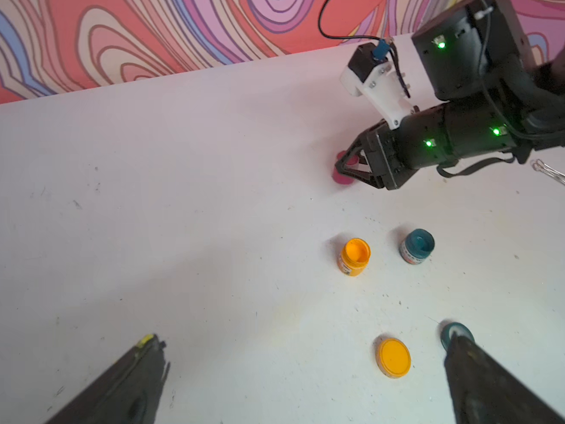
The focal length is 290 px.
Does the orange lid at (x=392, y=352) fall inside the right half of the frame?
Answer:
yes
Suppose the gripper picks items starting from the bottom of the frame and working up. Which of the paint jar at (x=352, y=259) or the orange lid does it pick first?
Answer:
the orange lid
